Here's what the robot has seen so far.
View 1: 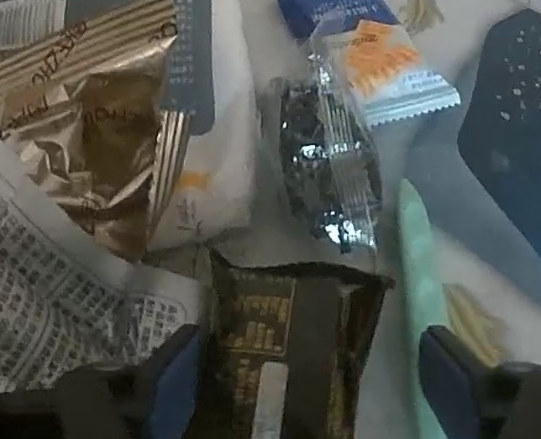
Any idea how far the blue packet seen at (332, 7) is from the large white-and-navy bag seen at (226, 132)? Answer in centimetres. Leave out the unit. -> 10.2
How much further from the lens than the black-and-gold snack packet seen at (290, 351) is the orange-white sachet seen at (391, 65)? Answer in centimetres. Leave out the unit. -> 9.6
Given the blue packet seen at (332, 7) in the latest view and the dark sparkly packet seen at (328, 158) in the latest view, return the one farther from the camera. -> blue packet
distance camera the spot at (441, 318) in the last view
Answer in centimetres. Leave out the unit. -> 17.8
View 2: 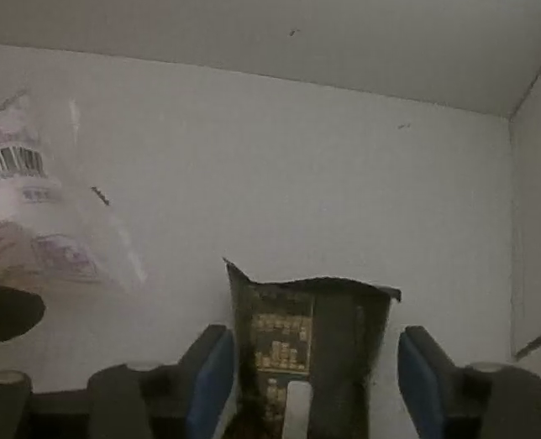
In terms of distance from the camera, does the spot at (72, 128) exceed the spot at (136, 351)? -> Yep
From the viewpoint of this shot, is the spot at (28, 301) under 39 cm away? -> Yep
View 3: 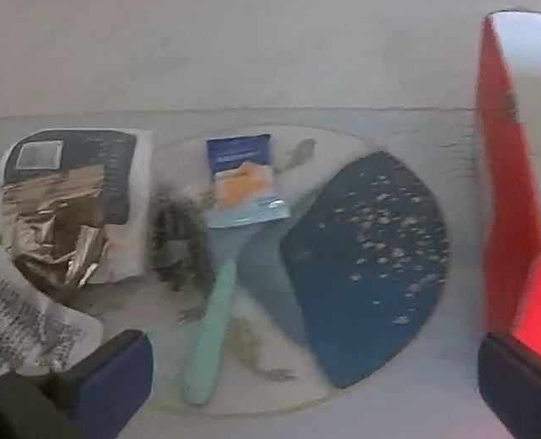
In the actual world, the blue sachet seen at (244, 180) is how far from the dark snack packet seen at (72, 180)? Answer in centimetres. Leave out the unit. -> 11.4
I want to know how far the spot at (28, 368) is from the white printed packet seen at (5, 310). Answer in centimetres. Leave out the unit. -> 3.3
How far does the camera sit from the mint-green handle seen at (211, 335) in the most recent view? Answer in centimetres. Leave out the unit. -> 32.9
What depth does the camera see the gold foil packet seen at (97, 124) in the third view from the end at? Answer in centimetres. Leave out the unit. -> 16.1
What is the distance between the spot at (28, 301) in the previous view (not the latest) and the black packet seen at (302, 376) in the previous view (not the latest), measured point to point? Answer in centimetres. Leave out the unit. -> 7.9
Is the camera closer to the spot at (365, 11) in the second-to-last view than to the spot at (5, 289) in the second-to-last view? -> Nope
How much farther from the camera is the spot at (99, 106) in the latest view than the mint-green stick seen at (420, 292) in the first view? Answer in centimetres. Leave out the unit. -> 34.1
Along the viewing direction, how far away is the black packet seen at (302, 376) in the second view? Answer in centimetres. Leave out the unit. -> 16.1
